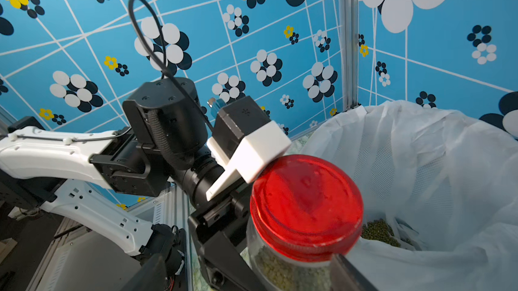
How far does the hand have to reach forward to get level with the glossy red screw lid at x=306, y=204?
Estimated 0.8 inches.
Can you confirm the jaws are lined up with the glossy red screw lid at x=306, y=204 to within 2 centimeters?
no
